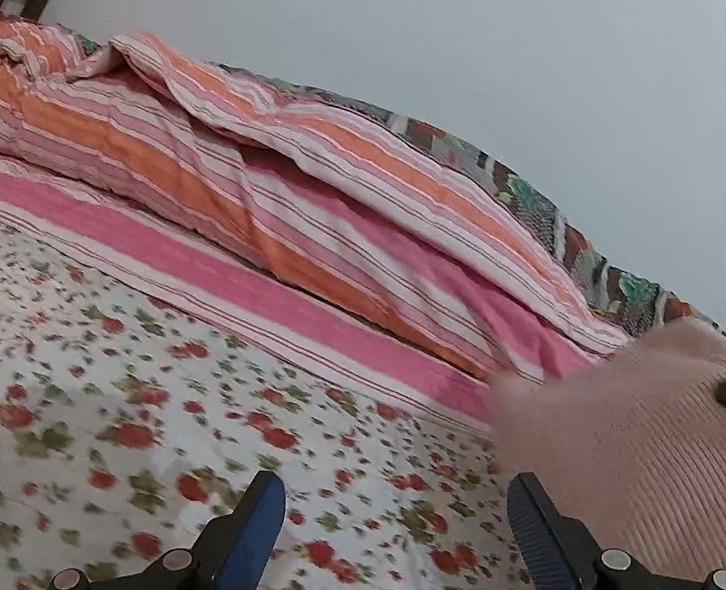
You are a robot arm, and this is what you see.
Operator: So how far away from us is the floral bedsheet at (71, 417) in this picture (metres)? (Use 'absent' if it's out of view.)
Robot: about 0.176 m
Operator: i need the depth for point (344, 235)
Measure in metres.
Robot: about 0.418 m
